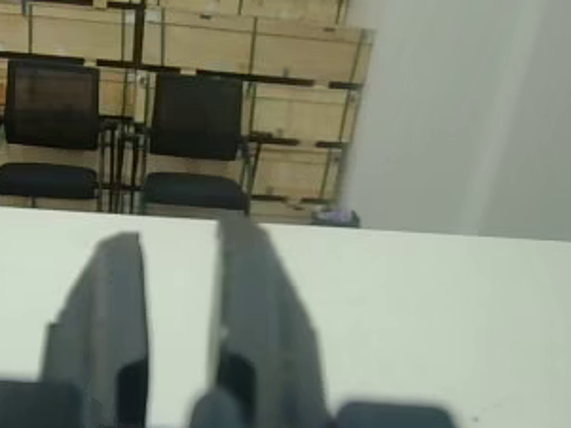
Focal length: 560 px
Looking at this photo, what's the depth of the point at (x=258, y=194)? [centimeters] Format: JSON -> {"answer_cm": 271}
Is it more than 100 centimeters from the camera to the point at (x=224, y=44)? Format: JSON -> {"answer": true}
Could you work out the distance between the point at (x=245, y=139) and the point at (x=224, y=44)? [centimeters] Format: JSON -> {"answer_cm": 42}
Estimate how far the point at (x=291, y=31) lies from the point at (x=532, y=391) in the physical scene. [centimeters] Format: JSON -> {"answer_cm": 243}
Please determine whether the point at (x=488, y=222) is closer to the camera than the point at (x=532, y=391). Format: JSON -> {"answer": false}
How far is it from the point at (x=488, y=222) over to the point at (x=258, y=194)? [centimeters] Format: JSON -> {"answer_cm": 104}
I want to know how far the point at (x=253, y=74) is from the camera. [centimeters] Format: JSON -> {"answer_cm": 262}
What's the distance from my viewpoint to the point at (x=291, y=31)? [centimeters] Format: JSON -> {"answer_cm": 262}
